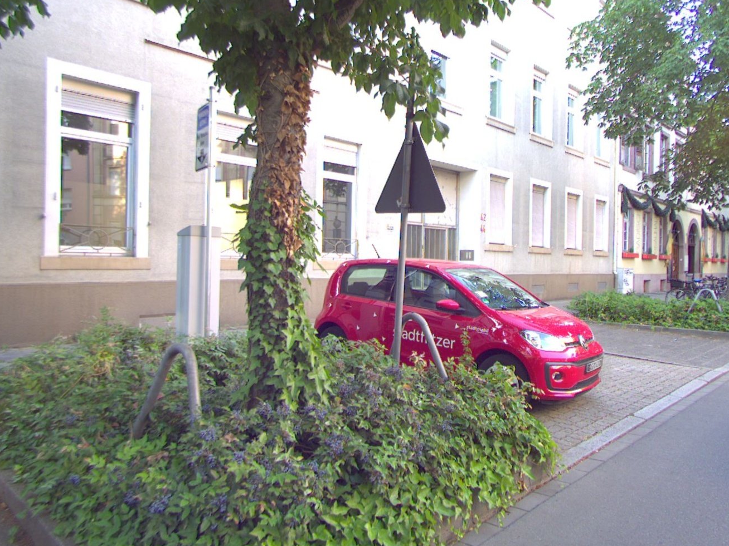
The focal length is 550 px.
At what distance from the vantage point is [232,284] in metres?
9.69

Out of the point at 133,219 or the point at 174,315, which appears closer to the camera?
the point at 174,315

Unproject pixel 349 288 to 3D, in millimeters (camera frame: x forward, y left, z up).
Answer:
(7182, 187, -184)

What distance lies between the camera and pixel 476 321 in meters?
5.70

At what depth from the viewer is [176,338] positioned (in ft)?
19.1

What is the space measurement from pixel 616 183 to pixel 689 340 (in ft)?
42.9

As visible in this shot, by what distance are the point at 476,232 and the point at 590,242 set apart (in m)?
7.37

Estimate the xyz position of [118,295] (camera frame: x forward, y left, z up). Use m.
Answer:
(8.34, 3.65, -0.32)

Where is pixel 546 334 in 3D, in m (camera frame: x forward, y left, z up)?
(5.53, -1.83, -0.59)

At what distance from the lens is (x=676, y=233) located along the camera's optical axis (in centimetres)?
2876

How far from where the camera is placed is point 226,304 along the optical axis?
9597 mm

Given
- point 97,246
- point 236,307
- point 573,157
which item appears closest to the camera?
point 97,246

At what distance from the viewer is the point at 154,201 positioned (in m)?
8.71

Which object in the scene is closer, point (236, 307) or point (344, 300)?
point (344, 300)

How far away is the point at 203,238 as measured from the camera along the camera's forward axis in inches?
1396

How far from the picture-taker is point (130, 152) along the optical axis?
868 centimetres

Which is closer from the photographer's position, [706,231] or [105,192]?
[105,192]

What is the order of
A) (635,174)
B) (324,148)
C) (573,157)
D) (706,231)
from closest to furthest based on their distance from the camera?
(324,148) → (573,157) → (635,174) → (706,231)

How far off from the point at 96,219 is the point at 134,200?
0.61 m

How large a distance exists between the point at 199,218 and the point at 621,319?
92.6 ft

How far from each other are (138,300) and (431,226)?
26.7 feet

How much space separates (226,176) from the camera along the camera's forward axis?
17263mm

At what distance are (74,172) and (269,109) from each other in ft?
57.4
